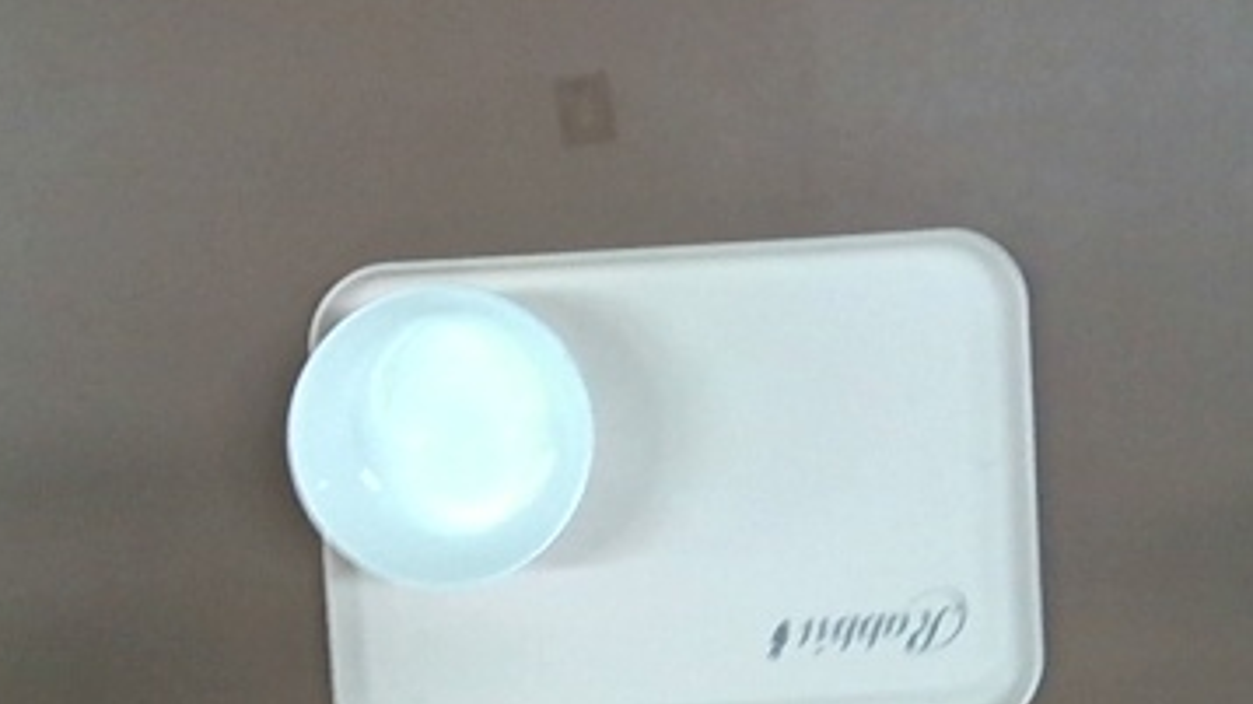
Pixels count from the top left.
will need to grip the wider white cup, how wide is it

Best guess: 4.7 in.

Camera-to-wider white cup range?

It's 22.4 in away.

